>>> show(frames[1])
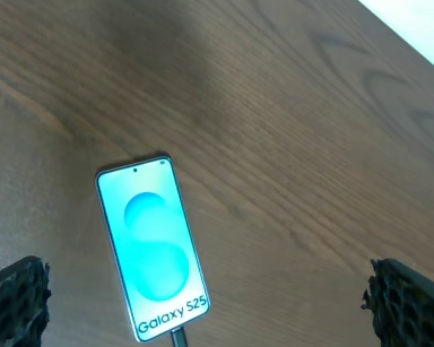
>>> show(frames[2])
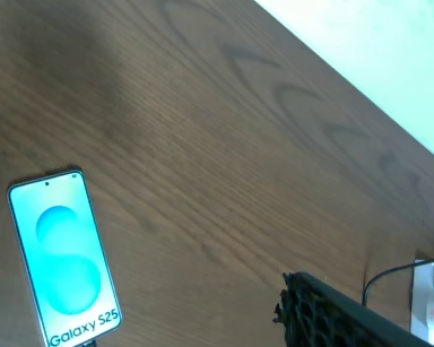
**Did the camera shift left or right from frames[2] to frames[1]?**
left

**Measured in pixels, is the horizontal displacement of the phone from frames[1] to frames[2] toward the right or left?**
left

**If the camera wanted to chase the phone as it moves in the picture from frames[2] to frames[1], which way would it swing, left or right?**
right

